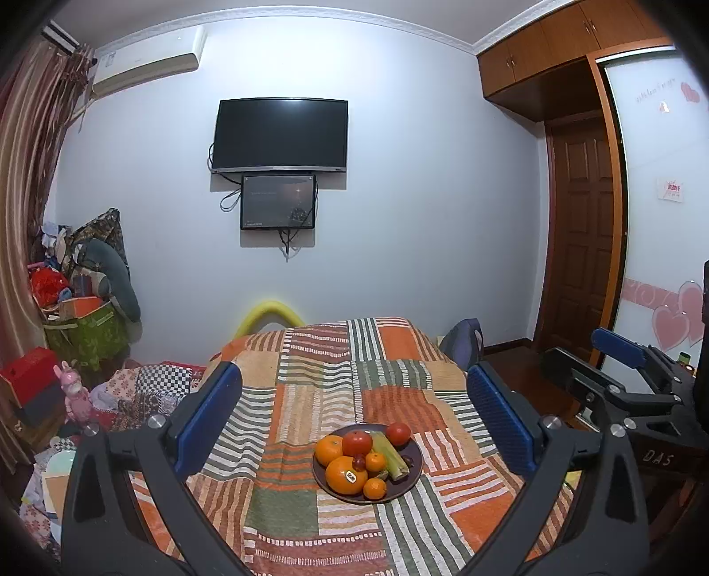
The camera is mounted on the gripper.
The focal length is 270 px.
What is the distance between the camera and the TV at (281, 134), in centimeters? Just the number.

123

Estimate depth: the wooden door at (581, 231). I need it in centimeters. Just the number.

148

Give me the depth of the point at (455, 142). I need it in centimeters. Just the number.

154

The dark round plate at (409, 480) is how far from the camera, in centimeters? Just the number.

36

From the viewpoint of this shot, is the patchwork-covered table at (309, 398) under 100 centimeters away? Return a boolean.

True

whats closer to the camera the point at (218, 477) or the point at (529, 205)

point at (218, 477)

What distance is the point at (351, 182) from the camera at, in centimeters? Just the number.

145

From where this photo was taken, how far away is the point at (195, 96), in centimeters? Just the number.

109

